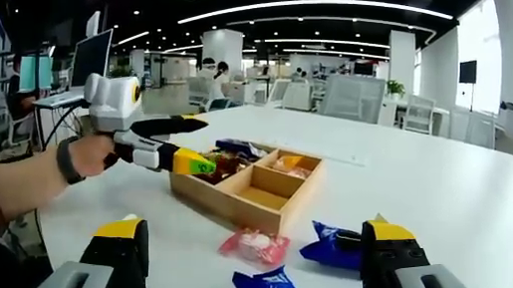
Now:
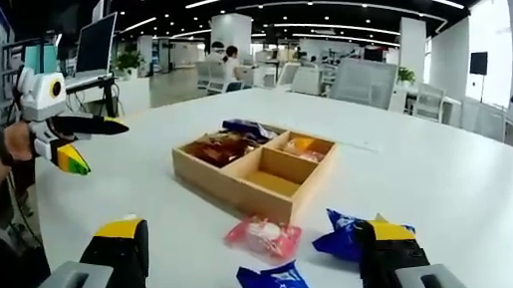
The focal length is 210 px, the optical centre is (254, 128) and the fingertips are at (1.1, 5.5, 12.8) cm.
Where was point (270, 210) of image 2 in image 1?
[261, 223]
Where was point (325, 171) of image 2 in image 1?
[312, 186]
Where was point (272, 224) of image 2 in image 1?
[263, 235]
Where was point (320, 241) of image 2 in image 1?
[306, 249]
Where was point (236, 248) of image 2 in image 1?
[231, 257]
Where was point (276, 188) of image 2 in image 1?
[266, 203]
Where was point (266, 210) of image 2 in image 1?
[257, 223]
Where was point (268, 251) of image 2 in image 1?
[260, 259]
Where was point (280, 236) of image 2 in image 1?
[270, 246]
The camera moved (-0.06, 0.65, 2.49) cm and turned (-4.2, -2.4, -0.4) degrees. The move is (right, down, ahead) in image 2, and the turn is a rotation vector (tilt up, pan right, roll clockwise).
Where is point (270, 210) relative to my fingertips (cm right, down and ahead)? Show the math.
Same point in image 1: (261, 223)
Lens distortion: small
Corrected for the turn = (261, 223) rotated by (4.2, 2.4, 0.4) degrees = (269, 205)
Shift in y = 205 - 210 = -5 px, too small to triangulate
Depth by eye: about 22.0 cm
Right of the camera: about 1.7 cm
Down from the camera: about 9.1 cm
Offset = (right, down, depth) - fingertips = (1.7, 9.1, 22.0) - (1.1, 5.5, 12.8) = (0.6, 3.6, 9.2) cm
Between the fingers? no
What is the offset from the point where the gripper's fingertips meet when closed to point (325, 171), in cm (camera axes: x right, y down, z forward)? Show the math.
Same point in image 1: (312, 186)
Lens distortion: small
Corrected for the turn = (312, 186) rotated by (4.2, 2.4, 0.4) degrees = (320, 171)
Shift in x = 320 - 325 = -5 px, too small to triangulate
Depth by eye: about 32.2 cm
Right of the camera: about 11.4 cm
Down from the camera: about 7.0 cm
Offset = (right, down, depth) - fingertips = (11.4, 7.0, 32.2) - (1.1, 5.5, 12.8) = (10.3, 1.5, 19.4) cm
Between the fingers? no
